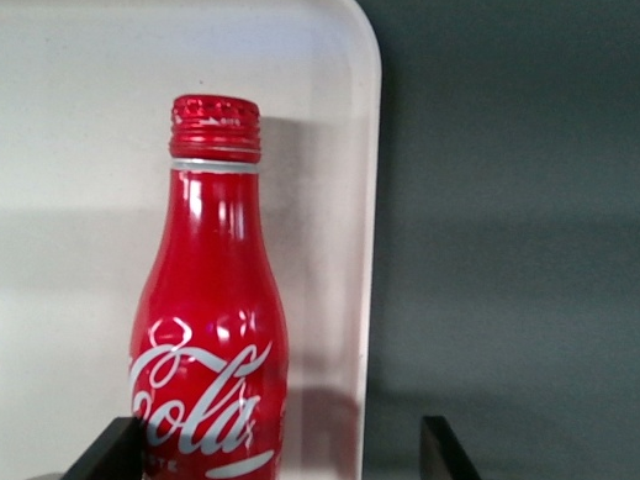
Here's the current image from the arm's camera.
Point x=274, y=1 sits 17.4 centimetres from the camera.
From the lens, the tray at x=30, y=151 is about 18.3 centimetres away.
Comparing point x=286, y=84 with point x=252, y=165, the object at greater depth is point x=286, y=84.
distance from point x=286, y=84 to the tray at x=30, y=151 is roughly 10.4 centimetres
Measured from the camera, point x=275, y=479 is 15.1 centimetres away.
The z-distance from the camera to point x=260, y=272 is 14.3 centimetres.
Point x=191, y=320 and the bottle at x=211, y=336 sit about 0.7 centimetres from each other.
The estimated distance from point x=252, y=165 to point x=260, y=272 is 3.2 centimetres.
